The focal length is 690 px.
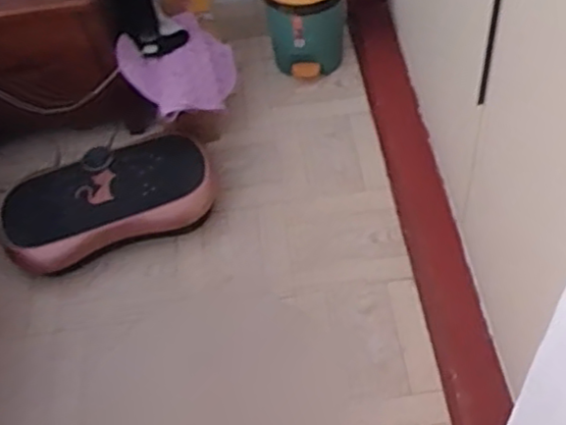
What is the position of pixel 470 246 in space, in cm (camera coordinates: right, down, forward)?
(44.5, 8.2, 162.4)

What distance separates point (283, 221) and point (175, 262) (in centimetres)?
30.8

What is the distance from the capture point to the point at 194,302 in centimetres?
181.0

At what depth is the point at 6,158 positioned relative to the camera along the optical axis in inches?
83.06

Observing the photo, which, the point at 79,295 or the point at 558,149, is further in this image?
the point at 79,295

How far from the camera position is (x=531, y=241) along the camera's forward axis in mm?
1502

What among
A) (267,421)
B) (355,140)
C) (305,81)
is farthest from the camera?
(305,81)

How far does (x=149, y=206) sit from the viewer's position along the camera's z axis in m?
1.873

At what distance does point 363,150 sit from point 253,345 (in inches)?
25.38

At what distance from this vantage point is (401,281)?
1.731 metres

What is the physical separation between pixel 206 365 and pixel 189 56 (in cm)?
85.2

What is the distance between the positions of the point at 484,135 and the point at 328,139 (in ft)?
2.149

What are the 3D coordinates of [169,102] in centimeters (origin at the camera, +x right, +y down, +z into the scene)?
(-30.3, -29.3, 186.2)

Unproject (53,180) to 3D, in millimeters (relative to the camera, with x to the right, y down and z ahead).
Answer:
(-627, -89, 1926)

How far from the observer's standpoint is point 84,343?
5.903ft

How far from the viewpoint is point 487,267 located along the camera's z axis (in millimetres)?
1590

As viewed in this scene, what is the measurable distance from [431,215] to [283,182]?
0.428 metres

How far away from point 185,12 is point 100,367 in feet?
3.546

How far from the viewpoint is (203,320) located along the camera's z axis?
178.7 centimetres

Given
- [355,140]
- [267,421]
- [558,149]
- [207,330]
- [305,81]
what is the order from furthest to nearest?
1. [305,81]
2. [355,140]
3. [207,330]
4. [267,421]
5. [558,149]

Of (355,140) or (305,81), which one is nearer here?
(355,140)

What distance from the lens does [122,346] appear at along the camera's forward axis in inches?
70.23

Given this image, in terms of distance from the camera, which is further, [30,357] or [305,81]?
[305,81]
